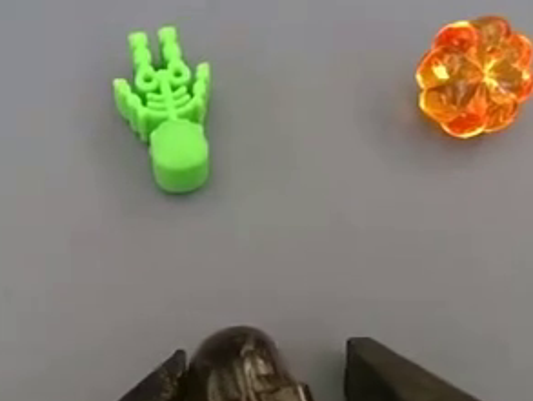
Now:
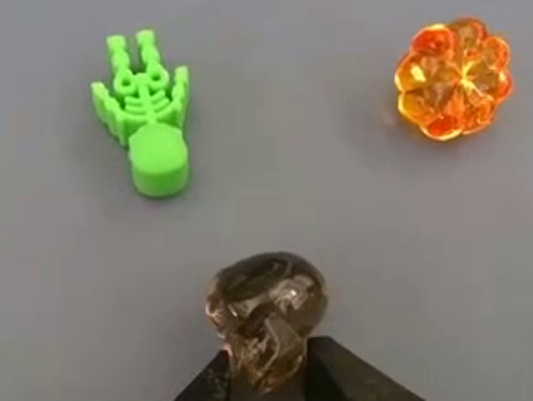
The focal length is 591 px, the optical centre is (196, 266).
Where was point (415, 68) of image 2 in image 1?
[438, 65]
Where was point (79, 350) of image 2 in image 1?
[98, 345]
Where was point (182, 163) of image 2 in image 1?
[203, 159]
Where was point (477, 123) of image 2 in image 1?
[500, 121]
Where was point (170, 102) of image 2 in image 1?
[191, 99]
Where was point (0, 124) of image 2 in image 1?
[23, 120]
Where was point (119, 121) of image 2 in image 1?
[140, 117]
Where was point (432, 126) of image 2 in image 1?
[453, 124]
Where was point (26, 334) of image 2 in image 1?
[47, 328]
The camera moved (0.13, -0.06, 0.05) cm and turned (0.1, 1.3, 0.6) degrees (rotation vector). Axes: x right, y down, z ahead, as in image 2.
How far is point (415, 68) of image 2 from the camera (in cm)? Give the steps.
Match in image 1: (438, 65)
Lens distortion: small
Without the rotation = (438, 65) rotated by (-0.1, -1.3, -0.6) degrees = (420, 66)
Disparity in x = 420 − 415 = 5 px, too small to triangulate
Depth by eye ≈ 11.7 cm
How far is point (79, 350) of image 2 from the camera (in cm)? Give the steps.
Match in image 1: (98, 345)
Lens distortion: small
Without the rotation = (98, 345) rotated by (-0.1, -1.3, -0.6) degrees = (85, 347)
Disparity in x = 85 − 79 = 6 px, too small to triangulate
Depth by eye ≈ 11.1 cm
